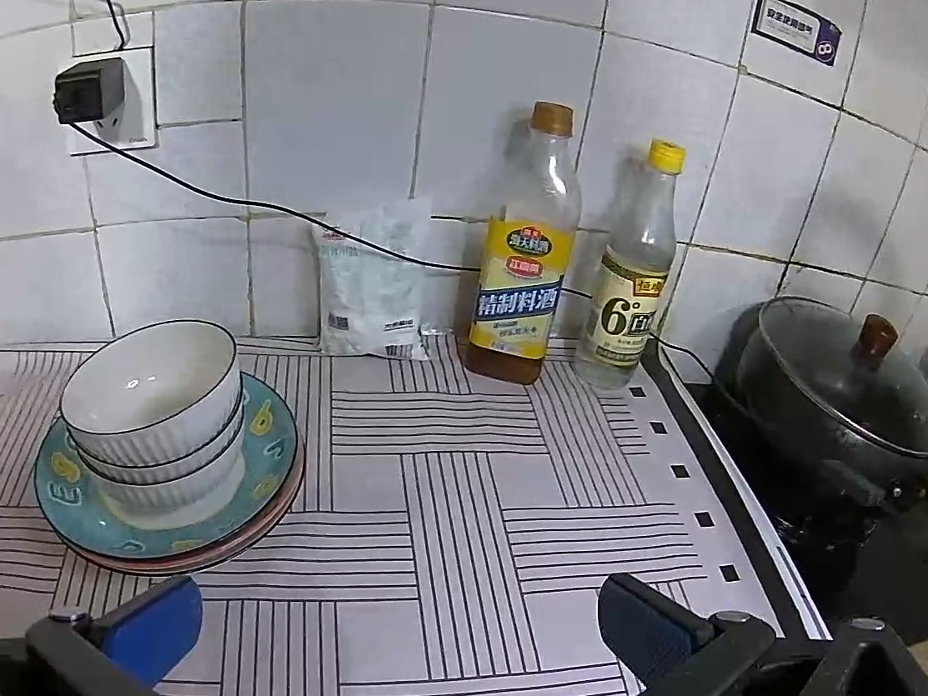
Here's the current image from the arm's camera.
Query: Placing a thin print of this photo face up on a lightbox and looking down, which side would the white ribbed bowl seen at (153, 395) appear on: left or right?
Result: left
Query: Should a planner that only sees the left half of the picture be able to grasp the yellow cap seen at (667, 158)?
Result: no
Query: Suppose a camera move to centre the white ribbed bowl seen at (153, 395) is too large. Which side of centre will the white ribbed bowl seen at (153, 395) end up on, left or right?
Result: right
